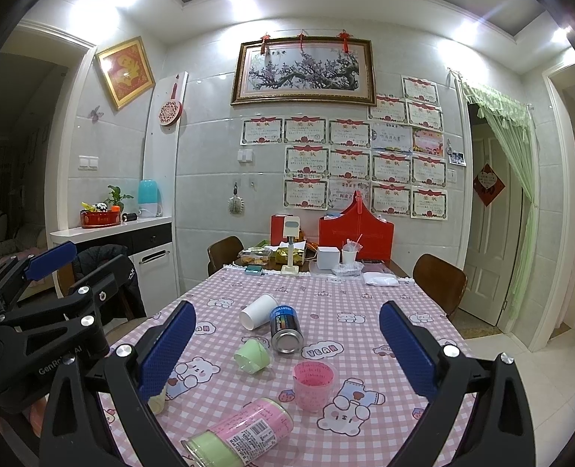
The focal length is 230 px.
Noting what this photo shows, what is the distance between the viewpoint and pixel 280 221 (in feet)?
4.349

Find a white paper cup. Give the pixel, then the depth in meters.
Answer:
(258,311), 0.525 meters

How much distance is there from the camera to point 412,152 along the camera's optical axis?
1.264 metres

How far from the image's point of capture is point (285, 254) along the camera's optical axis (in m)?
1.080

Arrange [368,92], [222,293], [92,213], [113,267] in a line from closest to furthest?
1. [113,267]
2. [222,293]
3. [92,213]
4. [368,92]

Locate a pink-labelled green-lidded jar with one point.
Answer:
(243, 435)

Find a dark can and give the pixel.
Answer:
[286,329]

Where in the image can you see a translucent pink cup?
[313,384]

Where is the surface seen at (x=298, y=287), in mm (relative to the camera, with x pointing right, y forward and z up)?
(41, 811, -192)

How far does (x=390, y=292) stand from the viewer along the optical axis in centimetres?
76.4

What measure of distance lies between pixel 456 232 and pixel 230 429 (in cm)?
166.2

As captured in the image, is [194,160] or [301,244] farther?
[194,160]

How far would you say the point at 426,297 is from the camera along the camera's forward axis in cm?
70.5

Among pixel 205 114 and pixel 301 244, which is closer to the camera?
pixel 301 244

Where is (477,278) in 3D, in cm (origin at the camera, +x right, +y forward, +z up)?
(197.2, 174.4, -44.9)

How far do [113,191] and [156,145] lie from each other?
0.548 meters

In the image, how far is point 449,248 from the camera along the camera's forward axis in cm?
130.2

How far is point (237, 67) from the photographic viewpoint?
1343 millimetres

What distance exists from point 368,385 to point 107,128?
1.913 meters

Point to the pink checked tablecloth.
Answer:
(361, 335)

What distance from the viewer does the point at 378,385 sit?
33.0 centimetres

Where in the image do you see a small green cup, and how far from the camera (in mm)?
[251, 355], 361 mm

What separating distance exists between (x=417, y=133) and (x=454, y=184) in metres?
0.427
